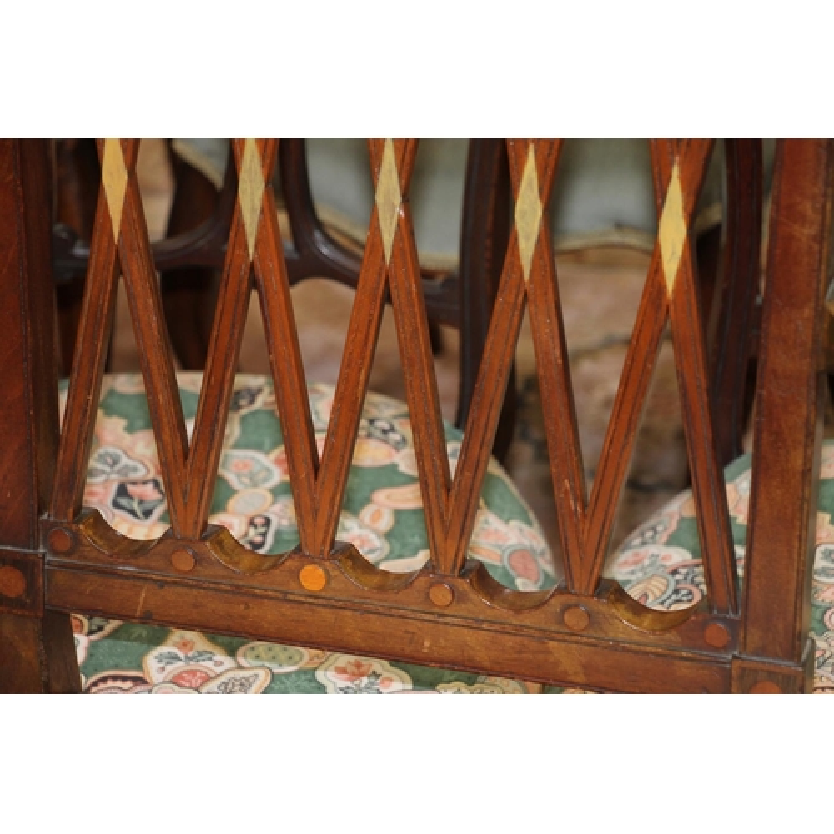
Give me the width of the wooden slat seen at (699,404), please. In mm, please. approximately 14 millimetres
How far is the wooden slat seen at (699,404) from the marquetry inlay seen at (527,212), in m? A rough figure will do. approximately 0.14 metres
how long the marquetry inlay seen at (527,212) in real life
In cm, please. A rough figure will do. approximately 7 centimetres
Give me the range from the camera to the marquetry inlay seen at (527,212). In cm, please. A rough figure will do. approximately 106 centimetres
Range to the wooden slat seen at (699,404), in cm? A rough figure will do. approximately 107 centimetres
